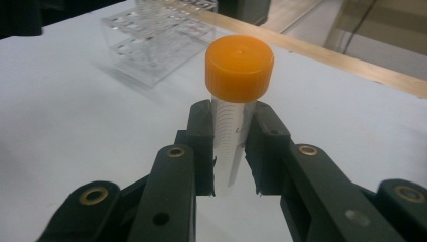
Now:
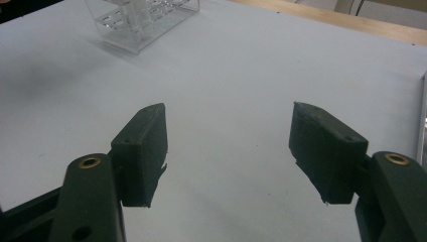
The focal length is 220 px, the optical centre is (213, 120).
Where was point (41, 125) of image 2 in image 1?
[48, 165]
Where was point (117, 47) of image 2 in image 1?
[130, 77]
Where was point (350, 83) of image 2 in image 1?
[368, 135]
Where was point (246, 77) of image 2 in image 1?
hidden
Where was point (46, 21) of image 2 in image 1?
[52, 40]
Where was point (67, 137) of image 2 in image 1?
[79, 182]
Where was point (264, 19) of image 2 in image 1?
[277, 58]
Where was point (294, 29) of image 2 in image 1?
[307, 72]
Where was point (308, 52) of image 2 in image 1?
[324, 99]
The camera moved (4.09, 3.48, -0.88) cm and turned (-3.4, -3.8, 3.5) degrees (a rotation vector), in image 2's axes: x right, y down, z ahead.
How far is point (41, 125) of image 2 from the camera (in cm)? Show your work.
Match in image 1: (48, 165)
Lens distortion: small
Corrected for the turn = (48, 165) rotated by (3.4, 3.8, -3.5) degrees = (74, 159)
Parallax in y = 159 - 125 = 34 px
Pixels from centre = 159 - 120 = 39 px
Depth = (focal length * move down - pixels from centre * move ahead) / parallax = (220 * 3.48 - 39 * (-0.88)) / 34 = (765.6 - (-34.32)) / 34 = 799.92 / 34 = 23.5 cm
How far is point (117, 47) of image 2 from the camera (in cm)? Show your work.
Match in image 1: (130, 77)
Lens distortion: small
Corrected for the turn = (130, 77) rotated by (3.4, 3.8, -3.5) degrees = (143, 69)
Parallax in x = 143 - 117 = 26 px
Pixels from centre = 143 - 213 = -70 px
Depth = (focal length * move right - pixels from centre * move ahead) / parallax = (220 * 4.09 - (-70) * (-0.88)) / 26 = (899.8 - 61.6) / 26 = 838.2 / 26 = 32.2 cm
